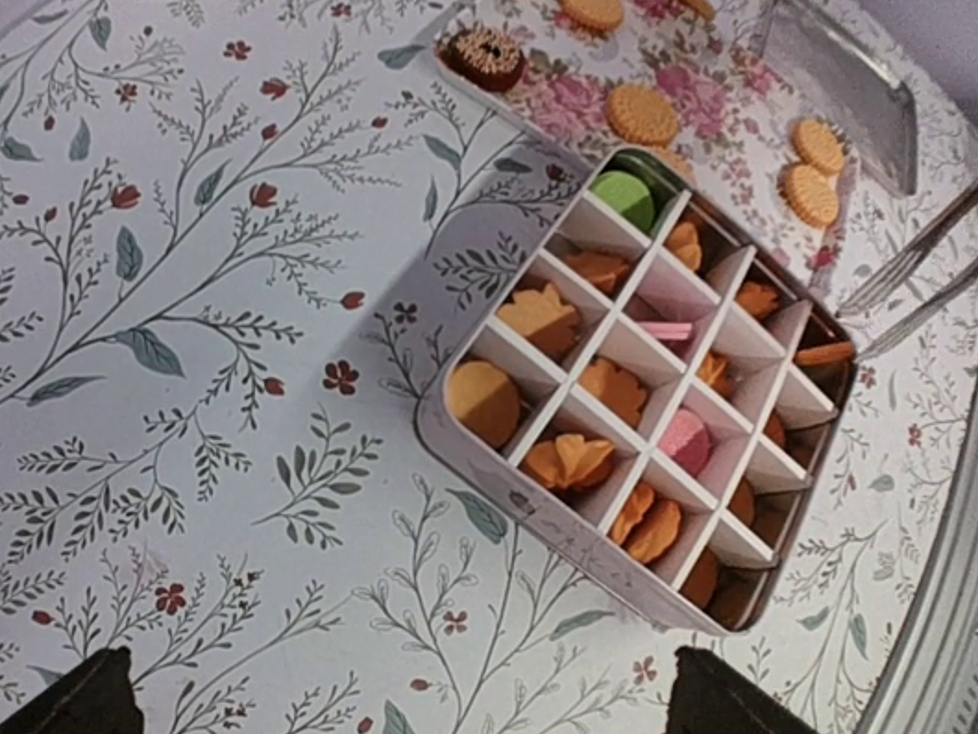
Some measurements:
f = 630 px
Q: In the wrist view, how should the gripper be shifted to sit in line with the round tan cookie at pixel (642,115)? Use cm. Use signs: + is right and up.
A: (14.8, 8.2)
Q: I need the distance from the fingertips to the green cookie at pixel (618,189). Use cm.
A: 28.3
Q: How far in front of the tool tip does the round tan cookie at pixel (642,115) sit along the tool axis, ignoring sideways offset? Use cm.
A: 32.2
